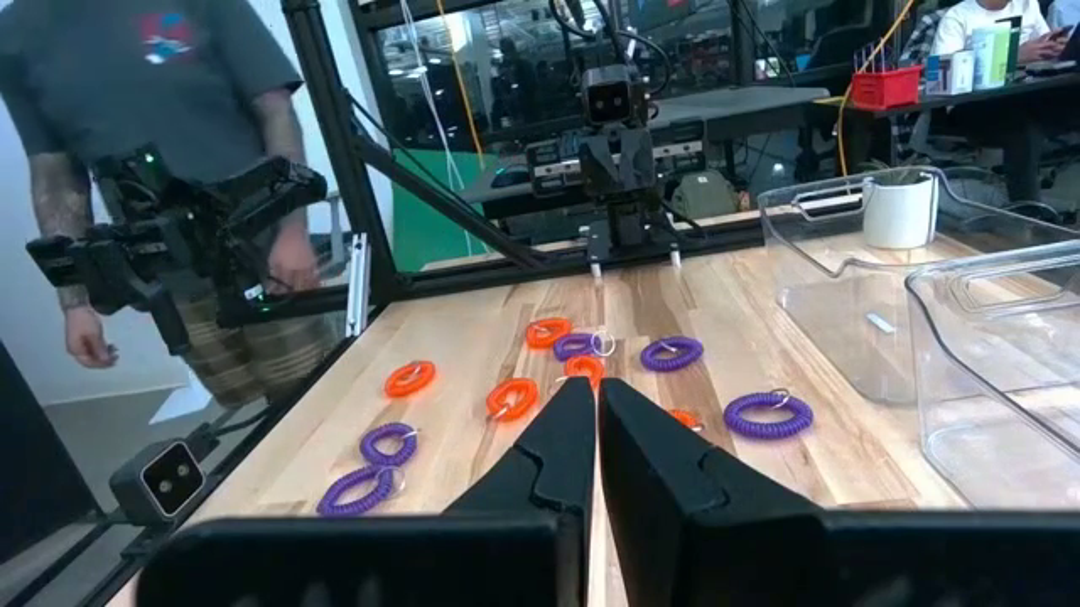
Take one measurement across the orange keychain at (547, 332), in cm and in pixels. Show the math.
Real size ~ 4.8 cm
Edges: (528, 336), (571, 329)
Size in the image = sqrt((571 - 528)**2 + (336 - 329)**2) = 44 px
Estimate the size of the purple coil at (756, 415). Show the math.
Real size ~ 5.9 cm
Edges: (724, 415), (812, 415)
Size in the image = 812 - 724 = 88 px
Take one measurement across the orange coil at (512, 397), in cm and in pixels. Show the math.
Real size ~ 4.6 cm
Edges: (488, 410), (535, 387)
Size in the image = sqrt((535 - 488)**2 + (410 - 387)**2) = 52 px
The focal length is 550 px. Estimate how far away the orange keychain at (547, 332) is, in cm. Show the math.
Depth = focal length * real size / size in the image = 550 * 4.8 / 44 = 60.0 cm
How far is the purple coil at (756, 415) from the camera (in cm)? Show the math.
Depth = focal length * real size / size in the image = 550 * 5.9 / 88 = 36.9 cm
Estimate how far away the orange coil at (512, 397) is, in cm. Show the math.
Depth = focal length * real size / size in the image = 550 * 4.6 / 52 = 48.7 cm
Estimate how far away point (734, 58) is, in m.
2.156
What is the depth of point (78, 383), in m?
2.354
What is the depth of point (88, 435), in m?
2.078
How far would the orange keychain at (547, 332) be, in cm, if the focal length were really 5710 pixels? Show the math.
Depth = focal length * real size / size in the image = 5710 * 4.8 / 44 = 622.9 cm
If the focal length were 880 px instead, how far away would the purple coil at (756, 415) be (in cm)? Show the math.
Depth = focal length * real size / size in the image = 880 * 5.9 / 88 = 59.0 cm
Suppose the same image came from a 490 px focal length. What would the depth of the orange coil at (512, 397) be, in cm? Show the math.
Depth = focal length * real size / size in the image = 490 * 4.6 / 52 = 43.3 cm
